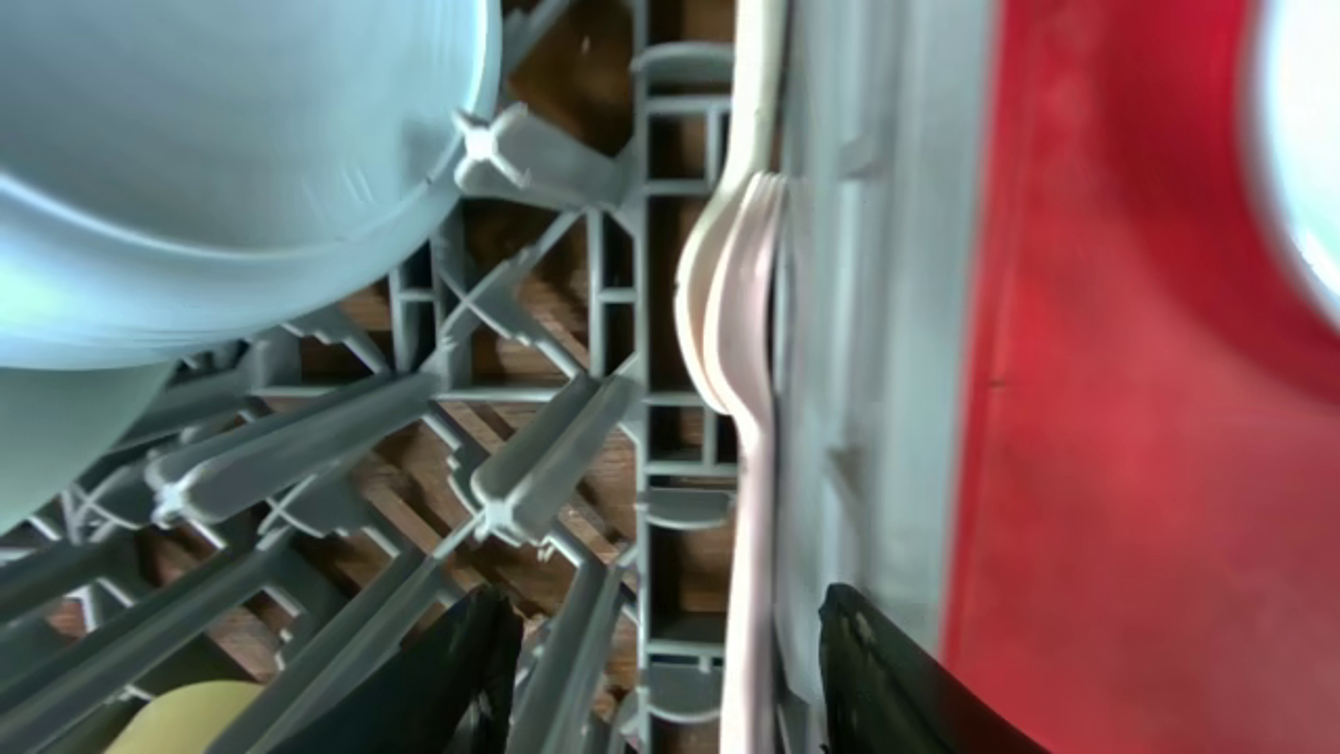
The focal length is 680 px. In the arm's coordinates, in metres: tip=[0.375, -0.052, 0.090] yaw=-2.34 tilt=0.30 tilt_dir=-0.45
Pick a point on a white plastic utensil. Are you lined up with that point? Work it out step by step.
White plastic utensil: pixel (738, 369)
Where the gripper would land: (698, 453)
Gap right in the picture ≈ 0.010 m
Gap up in the picture ≈ 0.025 m
Picture right, in the arm's axes = (cos(yaw), sin(yaw)) = (cos(-2.34), sin(-2.34)) = (-0.696, -0.718)
Picture up, in the arm's axes = (-sin(yaw), cos(yaw)) = (0.718, -0.696)
Move = gap right · picture right + gap up · picture up = 0.010 · (-0.696, -0.718) + 0.025 · (0.718, -0.696) = (0.011, -0.025) m
Target = tip + move = (0.375, -0.052) + (0.011, -0.025) = (0.386, -0.077) m
Length of the move = √(0.011² + (-0.025)²) = 0.027 m
Lined up (within 0.02 m)? 0.027 ≥ 0.02, so no
